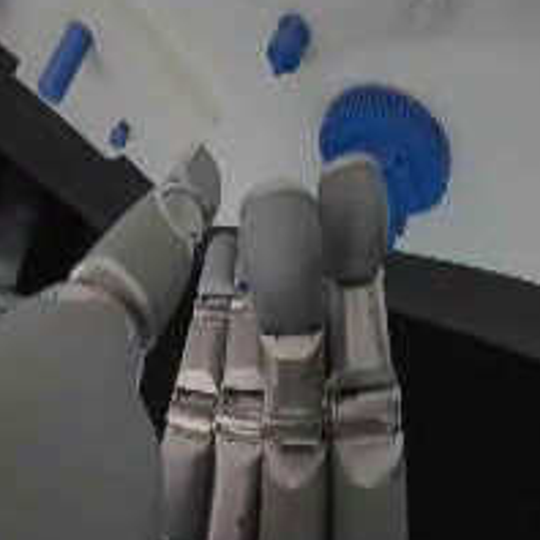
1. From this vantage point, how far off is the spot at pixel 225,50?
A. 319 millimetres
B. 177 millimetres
B. 177 millimetres
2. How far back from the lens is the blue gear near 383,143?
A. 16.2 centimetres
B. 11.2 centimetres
A. 16.2 centimetres
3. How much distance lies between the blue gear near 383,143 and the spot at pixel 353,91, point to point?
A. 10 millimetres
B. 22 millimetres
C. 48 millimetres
B. 22 millimetres
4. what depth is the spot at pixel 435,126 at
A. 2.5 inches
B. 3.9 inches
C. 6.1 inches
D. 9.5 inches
C. 6.1 inches
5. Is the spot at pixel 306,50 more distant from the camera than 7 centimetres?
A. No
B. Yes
B. Yes
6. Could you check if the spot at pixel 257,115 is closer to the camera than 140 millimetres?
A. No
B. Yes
A. No
